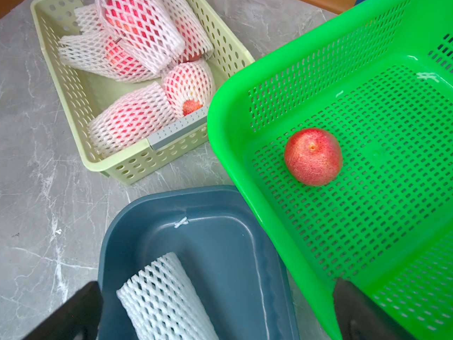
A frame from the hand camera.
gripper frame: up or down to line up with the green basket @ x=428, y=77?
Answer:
You'd move up.
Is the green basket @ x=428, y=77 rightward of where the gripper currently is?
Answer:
Yes
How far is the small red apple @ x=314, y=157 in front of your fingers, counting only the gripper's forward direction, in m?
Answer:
0.172 metres along the approach axis.
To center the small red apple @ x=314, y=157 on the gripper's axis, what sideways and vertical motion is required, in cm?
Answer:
Go 10.3 centimetres right and 2.7 centimetres down.
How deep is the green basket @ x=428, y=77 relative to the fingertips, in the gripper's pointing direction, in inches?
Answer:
The green basket @ x=428, y=77: 11.6 inches.
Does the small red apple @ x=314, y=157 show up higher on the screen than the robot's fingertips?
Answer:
Yes.
